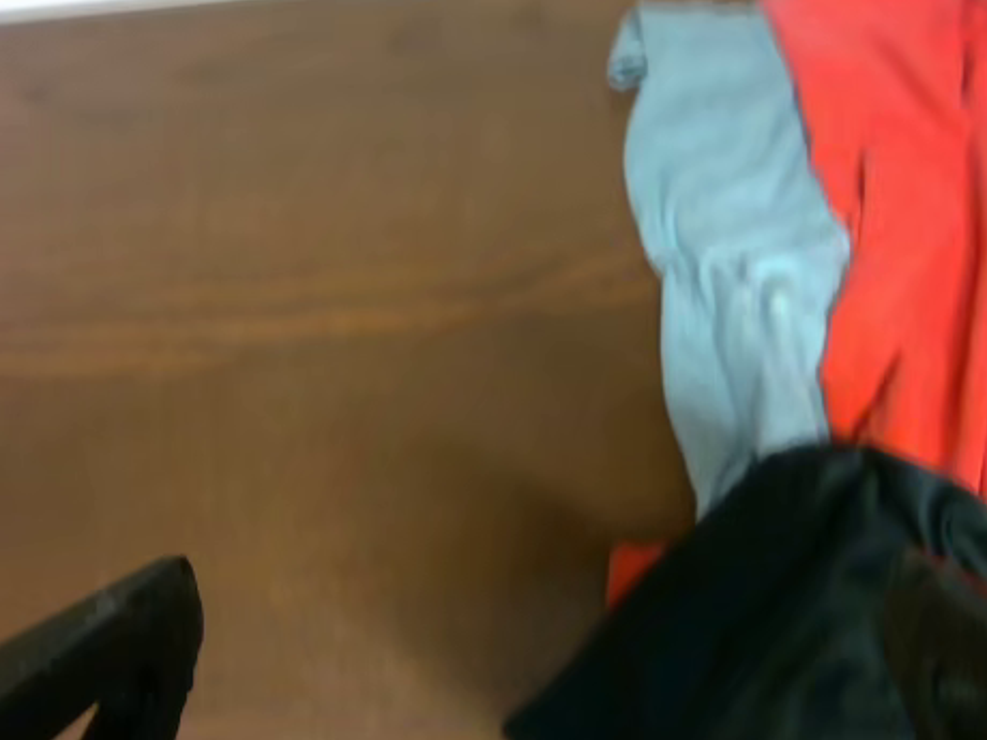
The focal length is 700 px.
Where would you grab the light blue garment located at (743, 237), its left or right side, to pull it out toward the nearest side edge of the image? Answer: right
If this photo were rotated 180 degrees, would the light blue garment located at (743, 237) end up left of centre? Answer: yes
